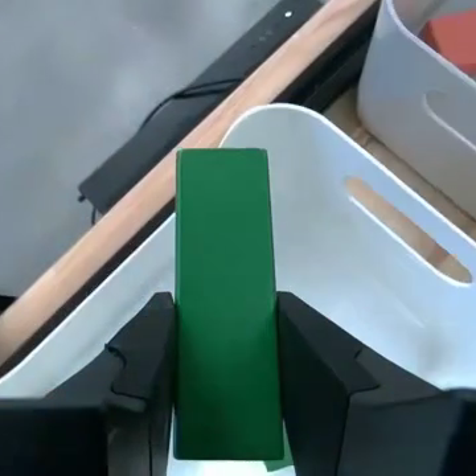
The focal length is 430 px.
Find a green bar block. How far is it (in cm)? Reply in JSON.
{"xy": [228, 365], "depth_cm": 9.4}
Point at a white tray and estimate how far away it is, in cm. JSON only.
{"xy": [475, 332], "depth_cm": 16.8}
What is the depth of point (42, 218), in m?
1.127
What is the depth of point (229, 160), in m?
0.109
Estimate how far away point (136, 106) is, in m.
1.154
